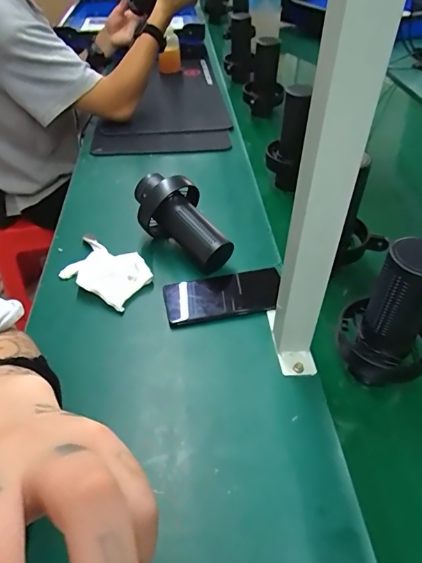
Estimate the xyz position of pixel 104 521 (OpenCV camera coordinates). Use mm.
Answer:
(-27, 61, 105)

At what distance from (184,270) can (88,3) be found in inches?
53.59

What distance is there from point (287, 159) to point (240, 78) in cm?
50.5

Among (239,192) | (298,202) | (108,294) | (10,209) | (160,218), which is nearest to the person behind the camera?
(298,202)

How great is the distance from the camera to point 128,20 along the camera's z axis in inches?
37.75

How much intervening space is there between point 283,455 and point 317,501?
5.0cm

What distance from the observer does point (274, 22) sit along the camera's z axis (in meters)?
2.40

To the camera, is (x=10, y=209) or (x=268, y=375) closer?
(x=268, y=375)

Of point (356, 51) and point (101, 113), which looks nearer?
point (356, 51)

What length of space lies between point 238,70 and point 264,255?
2.230 feet

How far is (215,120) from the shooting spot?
0.94m

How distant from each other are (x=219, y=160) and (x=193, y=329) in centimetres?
44.9

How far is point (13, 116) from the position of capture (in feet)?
2.97

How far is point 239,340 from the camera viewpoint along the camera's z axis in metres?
0.51

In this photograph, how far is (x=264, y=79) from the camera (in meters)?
0.92

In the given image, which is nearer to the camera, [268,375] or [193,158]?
[268,375]

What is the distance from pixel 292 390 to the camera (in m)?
0.46

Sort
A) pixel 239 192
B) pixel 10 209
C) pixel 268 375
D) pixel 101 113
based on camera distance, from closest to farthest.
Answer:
1. pixel 268 375
2. pixel 239 192
3. pixel 101 113
4. pixel 10 209

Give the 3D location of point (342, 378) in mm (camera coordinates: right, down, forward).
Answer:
(160, 118, 507)

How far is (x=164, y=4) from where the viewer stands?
83.0cm

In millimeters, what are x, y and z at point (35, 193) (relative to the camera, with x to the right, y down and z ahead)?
(-439, -220, 1034)

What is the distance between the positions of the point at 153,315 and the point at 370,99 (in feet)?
1.15

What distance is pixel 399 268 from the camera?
364mm
